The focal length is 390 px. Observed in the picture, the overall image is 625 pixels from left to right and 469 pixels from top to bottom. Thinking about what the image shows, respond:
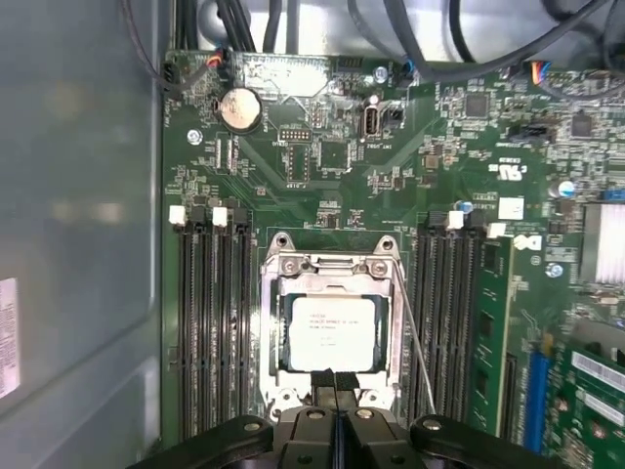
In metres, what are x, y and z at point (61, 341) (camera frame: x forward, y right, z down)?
(0.124, -0.082, 0.033)

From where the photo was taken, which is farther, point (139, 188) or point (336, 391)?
point (139, 188)

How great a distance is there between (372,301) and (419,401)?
0.065 m

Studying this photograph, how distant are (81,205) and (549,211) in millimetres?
224

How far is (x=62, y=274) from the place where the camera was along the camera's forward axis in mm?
124

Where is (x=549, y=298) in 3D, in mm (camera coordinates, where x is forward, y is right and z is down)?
(214, 133, 33)

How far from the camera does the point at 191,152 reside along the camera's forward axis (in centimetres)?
20.2

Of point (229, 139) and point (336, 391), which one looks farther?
point (229, 139)

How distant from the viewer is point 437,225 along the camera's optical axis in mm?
197

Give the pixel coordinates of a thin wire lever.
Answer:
(415, 337)

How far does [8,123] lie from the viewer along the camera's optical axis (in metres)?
0.098

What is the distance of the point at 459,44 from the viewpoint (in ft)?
0.675

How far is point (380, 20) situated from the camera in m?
0.214

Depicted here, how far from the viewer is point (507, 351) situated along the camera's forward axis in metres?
0.216

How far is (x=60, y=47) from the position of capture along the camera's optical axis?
11.9cm

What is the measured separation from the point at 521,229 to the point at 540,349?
0.068 metres

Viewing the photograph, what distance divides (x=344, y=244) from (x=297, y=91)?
0.084 m

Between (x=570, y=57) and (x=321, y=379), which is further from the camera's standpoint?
(x=570, y=57)
